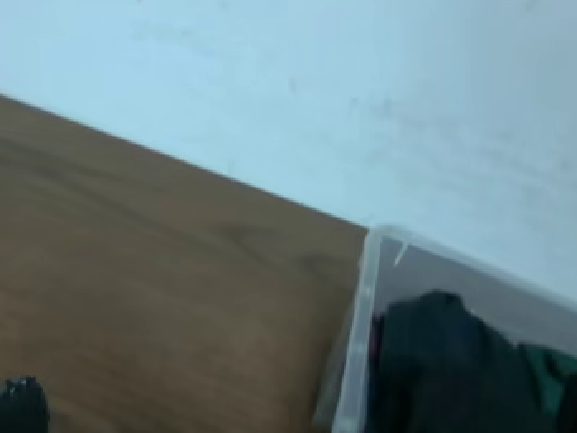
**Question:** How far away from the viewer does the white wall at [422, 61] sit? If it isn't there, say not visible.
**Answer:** 54.0cm

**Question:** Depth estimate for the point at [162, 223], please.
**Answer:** 52.8cm

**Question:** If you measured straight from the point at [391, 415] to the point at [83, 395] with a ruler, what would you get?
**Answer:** 20.7cm

